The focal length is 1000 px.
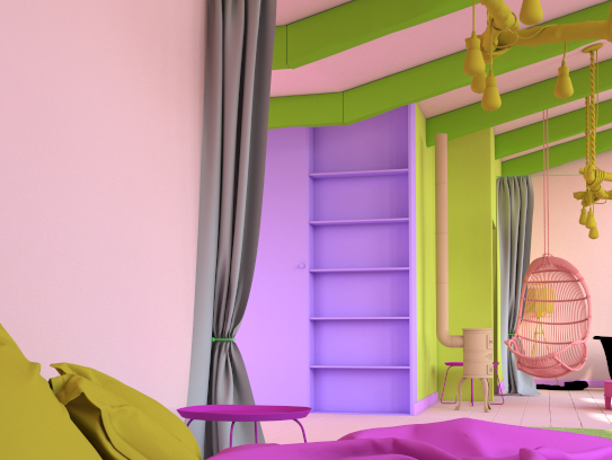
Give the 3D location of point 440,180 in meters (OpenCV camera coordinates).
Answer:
(1.36, -0.49, 10.34)

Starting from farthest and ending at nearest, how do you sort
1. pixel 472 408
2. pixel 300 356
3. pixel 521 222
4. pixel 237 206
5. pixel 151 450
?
pixel 521 222 → pixel 472 408 → pixel 300 356 → pixel 237 206 → pixel 151 450

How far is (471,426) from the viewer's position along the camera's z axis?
328 cm

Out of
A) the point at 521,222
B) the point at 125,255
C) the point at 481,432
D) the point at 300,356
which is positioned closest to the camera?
the point at 481,432

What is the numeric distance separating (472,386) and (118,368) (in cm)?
713

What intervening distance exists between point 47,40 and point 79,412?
1563mm

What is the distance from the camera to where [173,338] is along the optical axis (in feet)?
15.7

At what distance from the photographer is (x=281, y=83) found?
8.74 metres

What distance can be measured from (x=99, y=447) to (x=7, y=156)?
1.12 meters

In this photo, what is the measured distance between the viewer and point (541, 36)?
18.7ft

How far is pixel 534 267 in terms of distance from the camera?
1110cm

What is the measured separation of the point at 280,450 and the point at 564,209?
12.3 m

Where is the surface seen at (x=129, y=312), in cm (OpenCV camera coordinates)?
(-77, 36, 428)

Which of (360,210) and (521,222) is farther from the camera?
(521,222)

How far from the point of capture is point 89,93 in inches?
157

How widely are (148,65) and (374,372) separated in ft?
19.0

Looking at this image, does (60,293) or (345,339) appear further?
(345,339)

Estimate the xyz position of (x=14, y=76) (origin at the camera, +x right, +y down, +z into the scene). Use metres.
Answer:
(-1.00, -0.52, 3.40)

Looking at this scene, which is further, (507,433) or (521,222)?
(521,222)

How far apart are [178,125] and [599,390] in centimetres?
1013

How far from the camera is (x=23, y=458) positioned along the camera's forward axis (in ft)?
7.19

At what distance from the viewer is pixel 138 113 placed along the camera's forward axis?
14.6 ft

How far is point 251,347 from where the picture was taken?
32.3 ft
